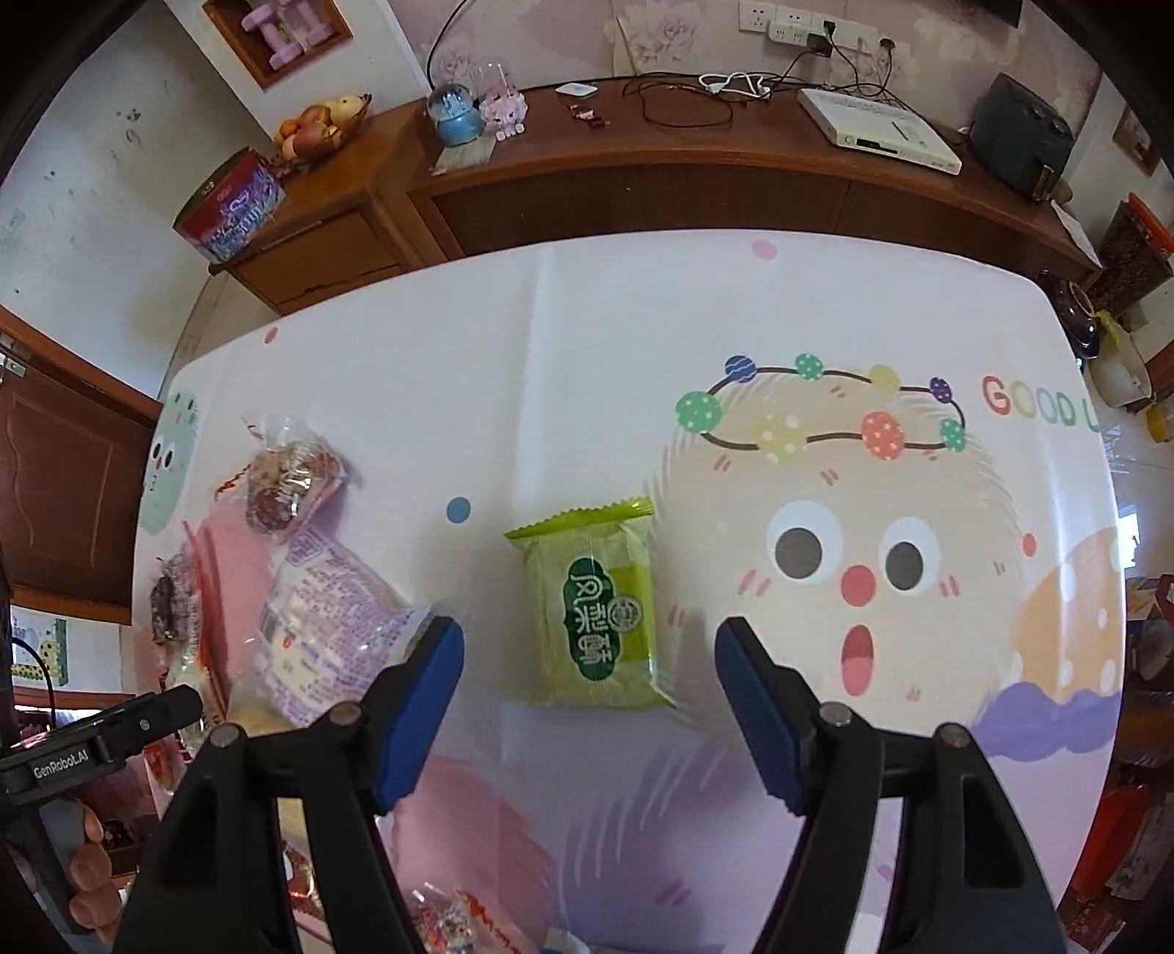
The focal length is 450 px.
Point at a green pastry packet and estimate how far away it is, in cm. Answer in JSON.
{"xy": [588, 568], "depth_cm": 14.0}
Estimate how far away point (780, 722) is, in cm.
7.3
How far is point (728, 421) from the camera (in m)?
0.159
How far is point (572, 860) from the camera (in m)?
0.130
